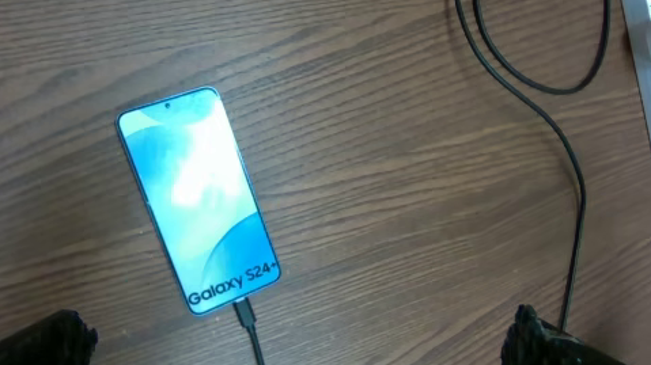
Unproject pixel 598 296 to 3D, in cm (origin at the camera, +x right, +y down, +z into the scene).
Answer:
(28.9, 12.1, 48.0)

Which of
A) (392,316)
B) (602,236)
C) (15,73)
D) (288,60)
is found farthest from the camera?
(602,236)

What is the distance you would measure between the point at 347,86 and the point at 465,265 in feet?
0.65

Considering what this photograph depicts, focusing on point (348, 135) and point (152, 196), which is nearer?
point (152, 196)

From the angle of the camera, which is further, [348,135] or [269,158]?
[348,135]

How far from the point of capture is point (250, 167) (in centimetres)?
34.1

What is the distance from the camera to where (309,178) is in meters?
0.36

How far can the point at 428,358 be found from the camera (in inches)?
15.89

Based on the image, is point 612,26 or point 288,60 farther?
point 612,26

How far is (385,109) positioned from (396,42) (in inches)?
2.34

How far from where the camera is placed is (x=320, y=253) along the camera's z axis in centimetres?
36.3

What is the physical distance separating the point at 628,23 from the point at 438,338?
1.284 ft

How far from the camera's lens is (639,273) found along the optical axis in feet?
1.65

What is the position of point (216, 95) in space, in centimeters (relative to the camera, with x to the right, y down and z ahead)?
(-8.0, -6.4, 32.1)

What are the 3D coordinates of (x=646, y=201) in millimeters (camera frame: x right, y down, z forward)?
(355, 21, 504)

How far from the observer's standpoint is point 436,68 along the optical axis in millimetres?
402

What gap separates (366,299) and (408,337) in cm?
5.6

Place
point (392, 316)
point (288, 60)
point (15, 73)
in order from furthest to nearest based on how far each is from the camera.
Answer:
1. point (392, 316)
2. point (288, 60)
3. point (15, 73)

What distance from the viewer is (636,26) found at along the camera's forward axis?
0.48m

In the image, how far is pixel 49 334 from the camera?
80 millimetres

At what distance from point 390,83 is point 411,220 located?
121 millimetres

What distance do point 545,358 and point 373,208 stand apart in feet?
0.97

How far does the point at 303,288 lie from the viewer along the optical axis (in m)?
0.36
